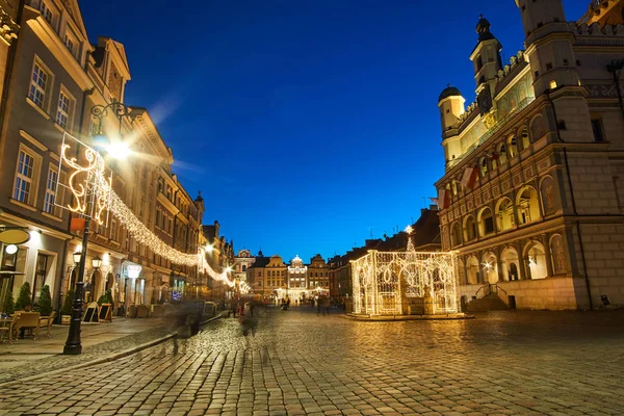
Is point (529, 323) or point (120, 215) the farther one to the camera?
point (120, 215)

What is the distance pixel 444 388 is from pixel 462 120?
45.8 meters

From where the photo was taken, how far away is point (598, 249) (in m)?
28.1

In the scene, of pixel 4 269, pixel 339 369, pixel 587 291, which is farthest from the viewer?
pixel 587 291

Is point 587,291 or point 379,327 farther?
point 587,291

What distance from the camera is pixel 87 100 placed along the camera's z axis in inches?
861

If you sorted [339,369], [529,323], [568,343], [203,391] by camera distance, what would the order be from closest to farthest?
[203,391] < [339,369] < [568,343] < [529,323]

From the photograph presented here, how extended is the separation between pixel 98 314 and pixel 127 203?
10.7 m

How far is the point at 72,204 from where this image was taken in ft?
66.0

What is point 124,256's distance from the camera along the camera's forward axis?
27797 millimetres

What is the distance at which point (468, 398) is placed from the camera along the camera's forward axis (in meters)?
5.39

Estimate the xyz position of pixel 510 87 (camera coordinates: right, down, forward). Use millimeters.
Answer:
(18849, -11428, 37000)

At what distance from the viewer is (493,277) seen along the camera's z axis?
3822 cm

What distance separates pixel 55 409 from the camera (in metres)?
5.05

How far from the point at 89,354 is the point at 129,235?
870 inches

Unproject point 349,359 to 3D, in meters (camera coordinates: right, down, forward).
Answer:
(0.88, 3.50, 9.01)

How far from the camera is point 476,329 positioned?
1605 cm

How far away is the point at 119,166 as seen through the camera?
88.3 ft

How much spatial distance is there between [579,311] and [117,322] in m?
28.7

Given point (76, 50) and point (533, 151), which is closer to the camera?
point (76, 50)

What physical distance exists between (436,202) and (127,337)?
43.0 m

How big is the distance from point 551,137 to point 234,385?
3110 centimetres

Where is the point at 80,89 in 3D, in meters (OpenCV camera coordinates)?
(-12.63, -6.44, 21.22)
